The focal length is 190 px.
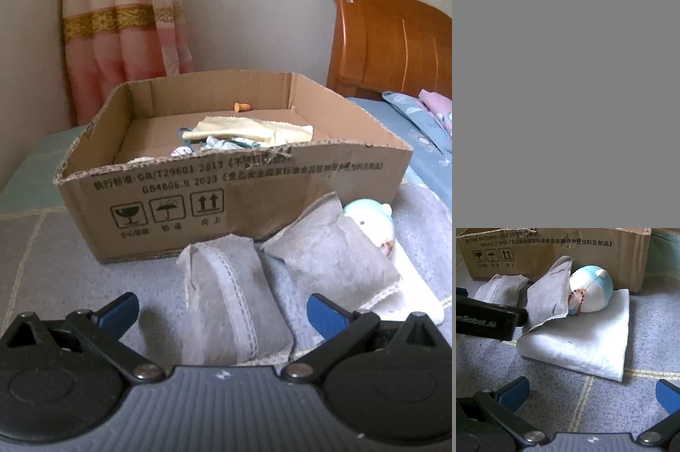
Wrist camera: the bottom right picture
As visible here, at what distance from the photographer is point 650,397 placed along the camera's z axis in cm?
14.3

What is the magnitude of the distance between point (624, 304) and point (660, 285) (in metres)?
0.071

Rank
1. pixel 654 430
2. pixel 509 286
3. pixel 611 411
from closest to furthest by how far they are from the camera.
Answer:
pixel 654 430
pixel 611 411
pixel 509 286

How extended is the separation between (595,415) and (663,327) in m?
0.113

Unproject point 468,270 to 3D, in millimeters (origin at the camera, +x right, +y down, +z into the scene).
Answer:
(-155, -104, 261)

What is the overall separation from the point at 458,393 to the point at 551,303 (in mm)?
125

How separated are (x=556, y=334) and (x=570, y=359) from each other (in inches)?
1.06

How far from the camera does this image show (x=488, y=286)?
0.214 metres

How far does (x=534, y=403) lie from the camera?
0.155 metres

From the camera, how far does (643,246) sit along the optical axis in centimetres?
16.6

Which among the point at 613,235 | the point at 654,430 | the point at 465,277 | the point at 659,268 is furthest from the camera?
the point at 465,277

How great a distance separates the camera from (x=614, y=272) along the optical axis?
0.654 feet

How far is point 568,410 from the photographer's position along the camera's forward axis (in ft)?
0.490

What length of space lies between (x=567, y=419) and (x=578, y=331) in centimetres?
7.9

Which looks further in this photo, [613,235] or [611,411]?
[613,235]

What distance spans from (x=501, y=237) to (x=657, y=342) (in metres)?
0.211

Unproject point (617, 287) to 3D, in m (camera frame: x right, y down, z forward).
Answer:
(0.056, -0.060, 0.213)

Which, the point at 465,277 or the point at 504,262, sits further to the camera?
the point at 465,277

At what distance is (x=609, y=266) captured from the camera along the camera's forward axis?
196mm

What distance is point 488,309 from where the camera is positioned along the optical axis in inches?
5.11

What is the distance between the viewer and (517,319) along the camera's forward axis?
155 millimetres

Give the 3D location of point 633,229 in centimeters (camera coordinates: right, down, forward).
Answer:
(12.1, -21.3, 31.9)

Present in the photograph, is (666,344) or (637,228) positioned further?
(637,228)
